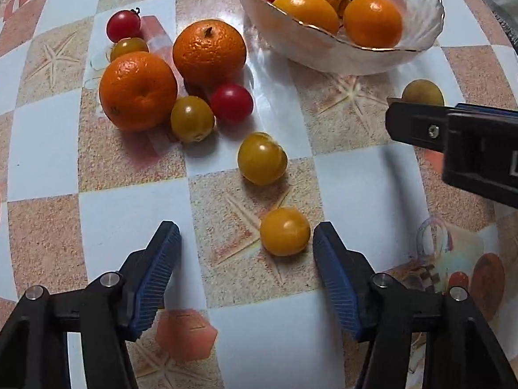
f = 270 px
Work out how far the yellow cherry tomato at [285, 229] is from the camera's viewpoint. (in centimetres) About 10.6 centimetres
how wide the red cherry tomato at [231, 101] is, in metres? About 0.019 metres
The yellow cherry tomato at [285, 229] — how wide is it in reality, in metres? About 0.021 metres
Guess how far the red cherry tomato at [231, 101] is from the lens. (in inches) About 4.8 inches
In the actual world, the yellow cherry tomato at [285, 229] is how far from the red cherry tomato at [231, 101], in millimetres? About 61 millimetres
